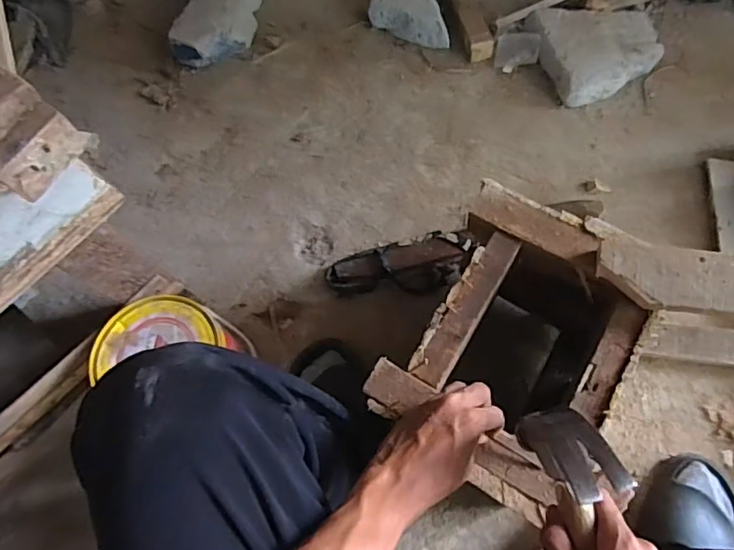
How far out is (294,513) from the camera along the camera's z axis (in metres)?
0.352

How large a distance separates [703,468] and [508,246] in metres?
0.418

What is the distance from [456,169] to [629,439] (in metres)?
0.486

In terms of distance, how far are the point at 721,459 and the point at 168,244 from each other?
858 millimetres

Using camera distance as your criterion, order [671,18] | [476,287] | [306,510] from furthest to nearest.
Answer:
1. [671,18]
2. [476,287]
3. [306,510]

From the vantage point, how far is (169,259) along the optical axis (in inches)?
34.09

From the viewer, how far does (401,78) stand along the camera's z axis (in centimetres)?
98.6

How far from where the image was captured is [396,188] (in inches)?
35.78

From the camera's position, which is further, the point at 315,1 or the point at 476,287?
the point at 315,1

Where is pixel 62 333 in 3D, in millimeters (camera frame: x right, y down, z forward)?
(-393, 74, 743)

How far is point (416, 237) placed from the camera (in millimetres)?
867

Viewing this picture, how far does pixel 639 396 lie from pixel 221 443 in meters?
0.624

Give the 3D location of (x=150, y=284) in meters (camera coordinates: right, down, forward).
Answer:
(-0.269, 0.011, 0.705)

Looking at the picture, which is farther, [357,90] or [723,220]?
[357,90]

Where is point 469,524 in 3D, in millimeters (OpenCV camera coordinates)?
(135, 324, 718)

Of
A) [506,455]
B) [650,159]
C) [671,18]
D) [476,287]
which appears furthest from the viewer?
[671,18]

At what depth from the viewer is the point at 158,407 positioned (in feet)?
1.034

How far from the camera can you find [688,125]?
0.921 metres

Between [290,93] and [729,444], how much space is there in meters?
0.875

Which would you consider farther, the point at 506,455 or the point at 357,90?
the point at 357,90

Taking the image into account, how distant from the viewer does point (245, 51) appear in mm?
1024

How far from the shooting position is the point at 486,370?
2.586 feet

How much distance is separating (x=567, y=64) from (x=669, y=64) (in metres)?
0.229
